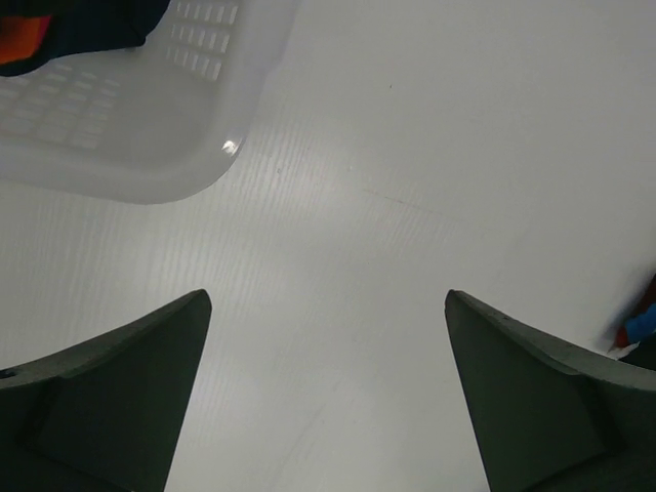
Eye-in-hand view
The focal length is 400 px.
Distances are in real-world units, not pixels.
The segment joining the spot at (34, 259) and the spot at (96, 369) has a length of 20.7 cm.
The segment joining the spot at (124, 245) and the spot at (327, 146) has a length of 14.6 cm.
The segment joining the spot at (252, 447) and the spot at (251, 438) has a length of 1.3 cm.
Out of the spot at (124, 245) and the spot at (251, 438), the one further from the camera is the spot at (251, 438).
